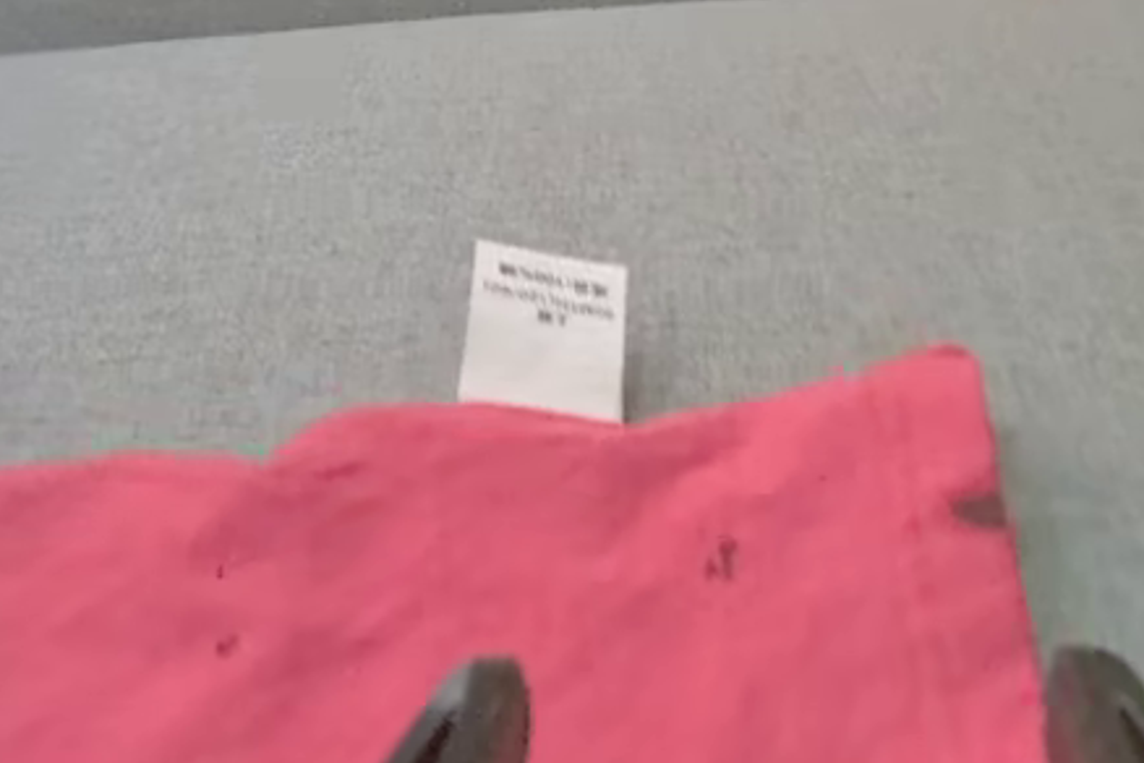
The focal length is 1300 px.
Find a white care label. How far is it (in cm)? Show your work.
Pixel: (544, 301)
Opposite edges: (468, 320), (623, 342)
Span in the image = sqrt((623 - 468)**2 + (342 - 320)**2) = 157 px
Actual span ~ 2.7 cm
Depth = focal length * actual span / span in the image = 1300 * 2.7 / 157 = 22.4 cm
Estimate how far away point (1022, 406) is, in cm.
21.8
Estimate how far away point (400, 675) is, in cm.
18.3
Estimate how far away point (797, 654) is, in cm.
18.4
